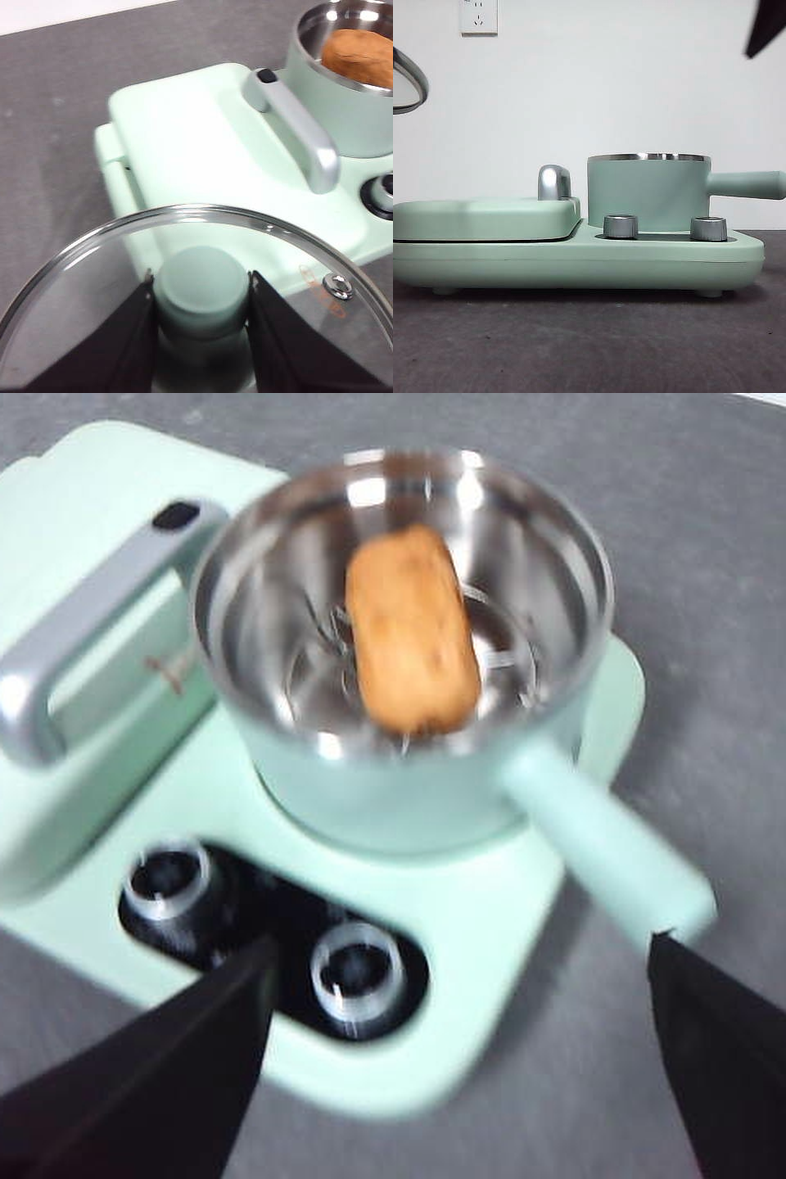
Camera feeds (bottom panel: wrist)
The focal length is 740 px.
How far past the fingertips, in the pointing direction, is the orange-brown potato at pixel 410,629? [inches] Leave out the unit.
7

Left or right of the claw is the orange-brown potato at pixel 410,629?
left

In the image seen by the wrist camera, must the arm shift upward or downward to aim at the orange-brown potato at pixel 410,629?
up

